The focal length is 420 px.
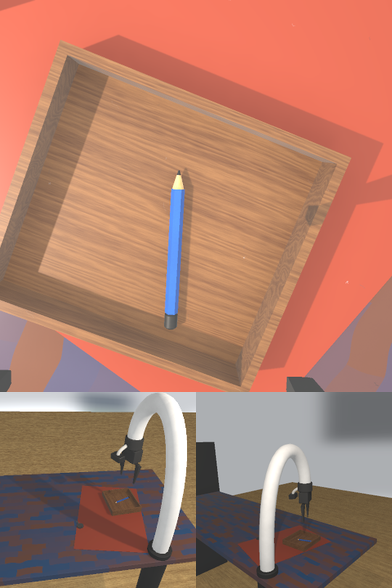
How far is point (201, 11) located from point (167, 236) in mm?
127

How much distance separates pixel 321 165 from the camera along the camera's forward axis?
23.7 centimetres

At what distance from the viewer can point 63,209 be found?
0.236 metres

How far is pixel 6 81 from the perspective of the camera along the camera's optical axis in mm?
230

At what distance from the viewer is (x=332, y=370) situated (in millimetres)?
258

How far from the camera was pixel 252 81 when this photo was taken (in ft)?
0.767

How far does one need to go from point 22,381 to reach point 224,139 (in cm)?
19.0

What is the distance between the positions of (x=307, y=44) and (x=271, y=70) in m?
0.024

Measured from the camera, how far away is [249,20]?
0.230 m

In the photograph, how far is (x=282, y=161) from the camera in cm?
23.7

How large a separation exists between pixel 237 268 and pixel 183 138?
0.081 metres

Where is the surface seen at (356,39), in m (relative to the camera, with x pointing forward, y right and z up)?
(0.233, 0.089, 0.087)

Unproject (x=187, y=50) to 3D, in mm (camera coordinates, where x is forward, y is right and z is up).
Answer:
(231, -5, 80)

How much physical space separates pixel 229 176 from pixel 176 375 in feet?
0.411

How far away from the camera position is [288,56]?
0.764 feet

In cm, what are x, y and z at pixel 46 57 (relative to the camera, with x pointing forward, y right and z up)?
(22.9, -8.3, 7.6)

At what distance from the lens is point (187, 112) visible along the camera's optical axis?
232 mm
